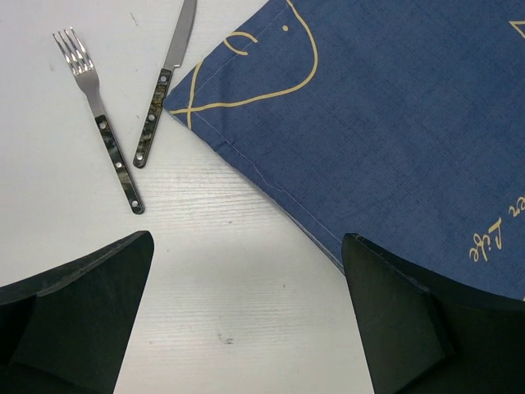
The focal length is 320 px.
In the left-right direction, how far is the fork handle seen at column 104, row 127 from the fingers, in centimeters? Round it. 16 centimetres to the left.
From the camera, how far is the fork handle seen at column 104, row 127, in centimeters? Round it. 35 centimetres.
to reach the knife do the jaws go right? Answer yes or no. No.
Compared with the jaws, is the cloth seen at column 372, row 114 on the left or the right? Right.
What forward advance puts the fingertips level with the knife, in centimeters? Round it. 31 centimetres.
What is the depth gap between the gripper fingertips and the cloth, along the approach direction only, in centimeters? Round it. 23 centimetres.
